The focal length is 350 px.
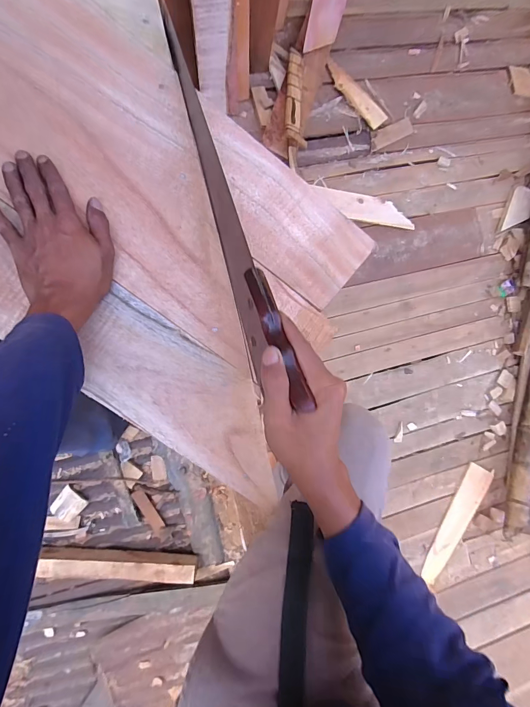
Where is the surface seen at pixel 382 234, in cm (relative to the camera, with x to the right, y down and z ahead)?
(43.5, -44.2, 129.9)

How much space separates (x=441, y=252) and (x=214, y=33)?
3.402ft

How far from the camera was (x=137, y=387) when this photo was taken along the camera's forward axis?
39.0 centimetres

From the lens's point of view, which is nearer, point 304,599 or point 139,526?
point 304,599

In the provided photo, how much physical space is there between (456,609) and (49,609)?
5.372 feet

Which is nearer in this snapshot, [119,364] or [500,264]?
[119,364]

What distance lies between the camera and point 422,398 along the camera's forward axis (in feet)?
4.240

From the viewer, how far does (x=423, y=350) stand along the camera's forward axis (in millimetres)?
1307

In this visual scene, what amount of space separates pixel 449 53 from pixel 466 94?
7.11 inches

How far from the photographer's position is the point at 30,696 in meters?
1.593

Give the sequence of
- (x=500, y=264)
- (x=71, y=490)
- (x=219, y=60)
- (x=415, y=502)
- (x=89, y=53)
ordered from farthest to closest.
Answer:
(x=71, y=490) → (x=500, y=264) → (x=415, y=502) → (x=219, y=60) → (x=89, y=53)

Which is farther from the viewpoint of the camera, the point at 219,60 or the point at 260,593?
the point at 219,60

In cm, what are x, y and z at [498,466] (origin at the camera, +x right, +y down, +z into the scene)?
(87.3, 42.1, 130.8)

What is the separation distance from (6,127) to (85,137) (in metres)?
0.076

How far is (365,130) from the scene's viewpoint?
1.311 meters

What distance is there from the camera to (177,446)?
0.396 meters

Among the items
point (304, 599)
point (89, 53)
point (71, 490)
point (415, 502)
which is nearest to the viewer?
point (304, 599)

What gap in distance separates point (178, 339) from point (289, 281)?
0.150 m

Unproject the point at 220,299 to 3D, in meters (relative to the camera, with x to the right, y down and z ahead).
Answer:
(-0.052, -0.063, 0.407)

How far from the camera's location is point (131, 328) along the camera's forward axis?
1.280 feet

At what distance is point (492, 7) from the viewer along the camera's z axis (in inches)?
58.13

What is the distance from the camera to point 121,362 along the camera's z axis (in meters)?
0.388

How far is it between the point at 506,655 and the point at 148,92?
197.6cm
